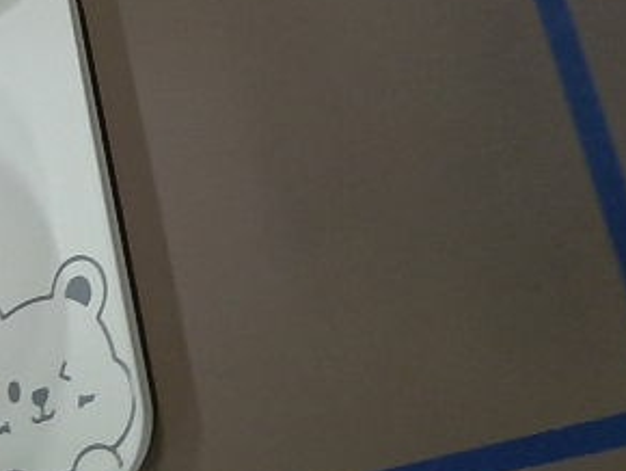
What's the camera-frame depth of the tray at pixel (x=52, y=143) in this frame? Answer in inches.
19 in.
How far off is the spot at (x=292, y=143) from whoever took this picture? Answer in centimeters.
41 cm.
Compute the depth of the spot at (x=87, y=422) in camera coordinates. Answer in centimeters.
45 cm.
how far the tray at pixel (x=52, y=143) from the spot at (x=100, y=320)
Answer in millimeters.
95 mm.
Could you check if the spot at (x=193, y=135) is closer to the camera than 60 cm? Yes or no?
Yes.
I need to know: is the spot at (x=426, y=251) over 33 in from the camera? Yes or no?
No.
